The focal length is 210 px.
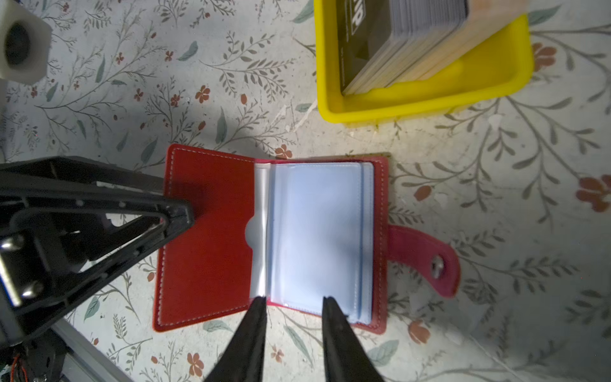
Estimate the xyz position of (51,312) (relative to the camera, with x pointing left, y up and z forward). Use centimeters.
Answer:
(10.9, -5.3, 9.6)

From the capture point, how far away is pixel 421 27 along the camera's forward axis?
10.1 cm

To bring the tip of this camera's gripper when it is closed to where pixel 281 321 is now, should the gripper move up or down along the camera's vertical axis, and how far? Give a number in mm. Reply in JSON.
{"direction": "down", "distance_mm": 45}

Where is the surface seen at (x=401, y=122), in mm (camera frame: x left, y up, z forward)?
(-71, 41, 144)

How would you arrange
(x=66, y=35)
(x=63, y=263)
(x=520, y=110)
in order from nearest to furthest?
(x=63, y=263), (x=520, y=110), (x=66, y=35)

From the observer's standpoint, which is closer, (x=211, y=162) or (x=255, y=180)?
(x=211, y=162)

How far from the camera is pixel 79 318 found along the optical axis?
244 millimetres

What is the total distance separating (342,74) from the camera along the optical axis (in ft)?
0.498

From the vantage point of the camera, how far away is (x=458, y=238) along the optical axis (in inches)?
5.04

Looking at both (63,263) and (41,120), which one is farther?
(41,120)

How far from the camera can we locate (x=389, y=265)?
14.0 cm

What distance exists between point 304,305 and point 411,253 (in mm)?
80

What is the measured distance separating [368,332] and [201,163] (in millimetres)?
152

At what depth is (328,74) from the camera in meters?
0.128

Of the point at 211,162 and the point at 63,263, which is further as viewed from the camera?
the point at 211,162

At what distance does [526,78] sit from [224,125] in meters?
0.194

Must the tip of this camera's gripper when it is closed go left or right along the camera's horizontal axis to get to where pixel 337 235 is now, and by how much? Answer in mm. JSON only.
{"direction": "right", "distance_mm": 30}

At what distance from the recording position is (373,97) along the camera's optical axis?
0.149 m

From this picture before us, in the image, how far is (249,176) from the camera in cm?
16.6

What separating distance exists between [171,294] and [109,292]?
0.548 feet

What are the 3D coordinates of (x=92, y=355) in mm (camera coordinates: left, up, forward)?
(221, -172, 233)

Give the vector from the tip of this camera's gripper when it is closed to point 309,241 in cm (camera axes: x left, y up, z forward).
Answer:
(-1.1, 1.3, 6.0)

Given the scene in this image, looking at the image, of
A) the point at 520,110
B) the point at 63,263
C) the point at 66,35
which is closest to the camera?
the point at 63,263

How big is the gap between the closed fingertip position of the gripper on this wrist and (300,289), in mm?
63

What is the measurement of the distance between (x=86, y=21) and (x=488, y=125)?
18.29 inches

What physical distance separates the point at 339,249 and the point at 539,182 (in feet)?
0.381

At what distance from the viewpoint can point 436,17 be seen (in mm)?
99
